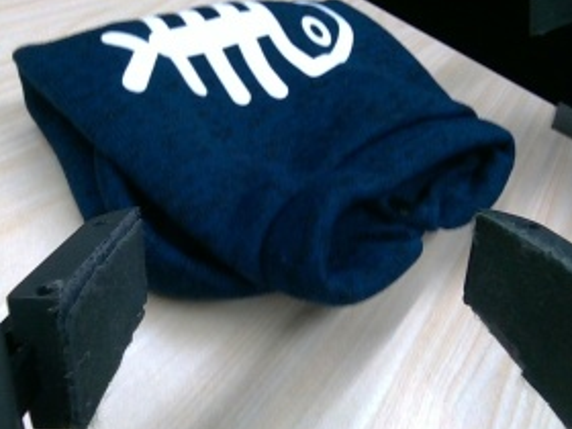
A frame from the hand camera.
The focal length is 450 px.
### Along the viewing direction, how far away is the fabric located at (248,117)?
20 cm

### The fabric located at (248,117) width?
22 cm

